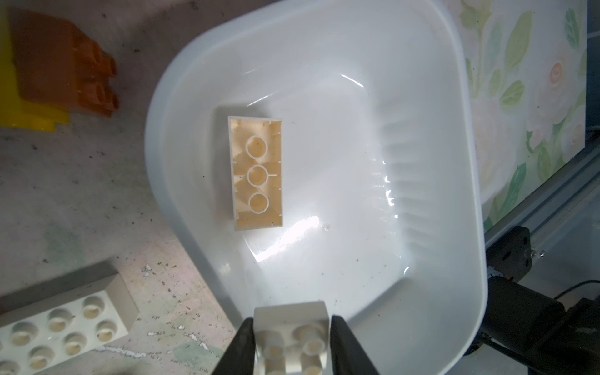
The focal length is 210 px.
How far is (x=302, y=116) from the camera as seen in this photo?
0.151 metres

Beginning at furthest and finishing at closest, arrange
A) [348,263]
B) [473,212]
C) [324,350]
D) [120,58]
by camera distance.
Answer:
1. [348,263]
2. [473,212]
3. [120,58]
4. [324,350]

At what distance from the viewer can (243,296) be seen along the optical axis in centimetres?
15.1

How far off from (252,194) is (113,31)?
0.109 meters

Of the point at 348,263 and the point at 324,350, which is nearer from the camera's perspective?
the point at 324,350

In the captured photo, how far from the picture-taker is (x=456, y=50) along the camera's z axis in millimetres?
106

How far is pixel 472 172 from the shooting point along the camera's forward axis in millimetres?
130

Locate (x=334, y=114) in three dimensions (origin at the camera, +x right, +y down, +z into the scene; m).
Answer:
(0.031, -0.061, 0.158)

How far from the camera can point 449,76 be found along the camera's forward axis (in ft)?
0.376

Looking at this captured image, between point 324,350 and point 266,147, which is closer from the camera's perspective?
point 324,350

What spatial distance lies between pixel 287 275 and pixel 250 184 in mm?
83

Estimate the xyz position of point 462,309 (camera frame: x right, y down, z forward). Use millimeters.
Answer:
(139, 82, 172)

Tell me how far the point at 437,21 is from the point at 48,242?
0.233 metres

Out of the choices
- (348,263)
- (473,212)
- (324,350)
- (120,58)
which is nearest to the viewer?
(324,350)

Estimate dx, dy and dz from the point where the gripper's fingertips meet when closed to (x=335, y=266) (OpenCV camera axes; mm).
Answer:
(38, 2, 92)

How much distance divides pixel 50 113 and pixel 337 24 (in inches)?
5.58

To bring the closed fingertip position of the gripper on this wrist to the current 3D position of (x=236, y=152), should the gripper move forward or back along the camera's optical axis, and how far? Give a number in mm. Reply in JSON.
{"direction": "forward", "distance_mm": 28}

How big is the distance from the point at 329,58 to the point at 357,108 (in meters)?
0.043

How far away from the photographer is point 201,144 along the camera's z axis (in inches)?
5.17

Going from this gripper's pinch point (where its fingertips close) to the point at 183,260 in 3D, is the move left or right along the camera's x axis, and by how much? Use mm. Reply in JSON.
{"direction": "left", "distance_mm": 76}

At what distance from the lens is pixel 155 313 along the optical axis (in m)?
0.150

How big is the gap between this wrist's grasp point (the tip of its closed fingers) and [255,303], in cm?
7.9

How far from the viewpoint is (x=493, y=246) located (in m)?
0.257

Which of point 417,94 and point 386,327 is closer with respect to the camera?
point 417,94

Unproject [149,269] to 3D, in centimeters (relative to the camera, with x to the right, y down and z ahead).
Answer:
(-9.7, 4.3, 14.2)

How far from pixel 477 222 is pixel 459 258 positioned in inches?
1.45

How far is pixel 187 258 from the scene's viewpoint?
149 mm
